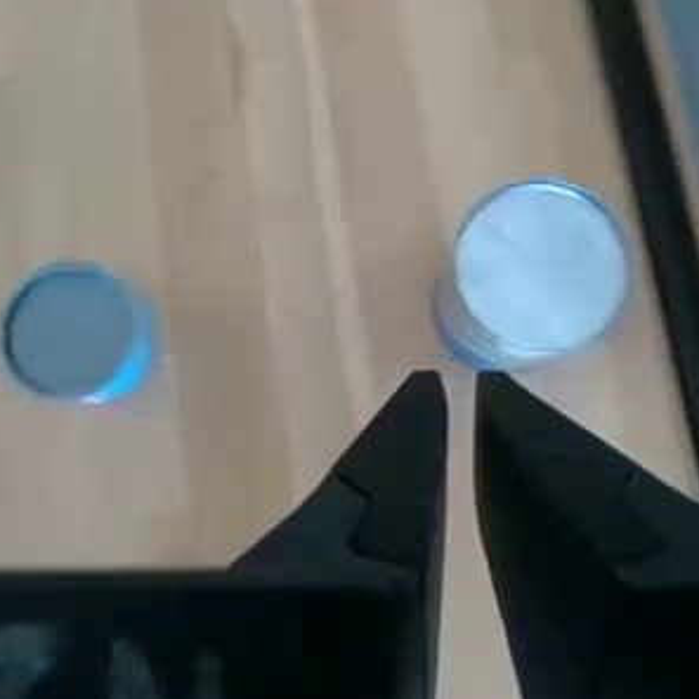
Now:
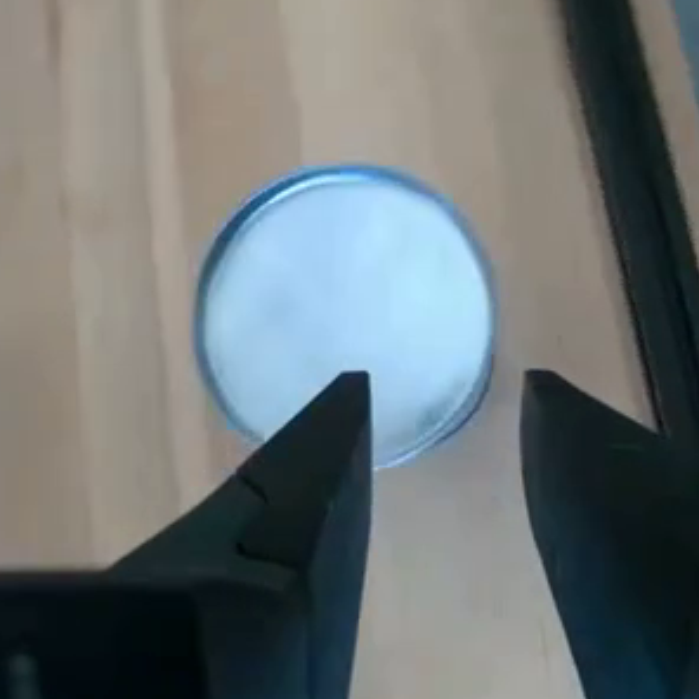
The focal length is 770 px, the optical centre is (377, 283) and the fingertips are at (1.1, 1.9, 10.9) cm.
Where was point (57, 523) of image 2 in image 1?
[260, 439]
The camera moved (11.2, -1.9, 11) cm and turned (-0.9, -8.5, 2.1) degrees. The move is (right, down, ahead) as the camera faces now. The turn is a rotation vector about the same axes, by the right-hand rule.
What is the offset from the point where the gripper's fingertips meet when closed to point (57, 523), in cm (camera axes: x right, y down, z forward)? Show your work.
Match in image 1: (260, 439)
Lens distortion: small
Without the rotation = (260, 439) rotated by (0.9, 8.5, -2.1) degrees = (381, 427)
Parallax in x = 381 - 57 = 324 px
Pixels from centre = 381 - 377 = 4 px
Depth = (focal length · move right - pixels from centre · move ahead) / parallax = (770 · 11.2 - 4 · 11) / 324 = (8624 - 44) / 324 = 8580 / 324 = 26.5 cm
Right of the camera = (x - centre x) · depth / focal length = (57 - 377) · 26.5 / 770 = -11.0 cm
Down from the camera = (y - centre y) · depth / focal length = (523 - 283) · 26.5 / 770 = 8.3 cm
Offset = (right, down, depth) - fingertips = (-11.0, 8.3, 26.5) - (1.1, 1.9, 10.9) = (-12.1, 6.4, 15.6) cm
Is that point where the fingertips would close? no
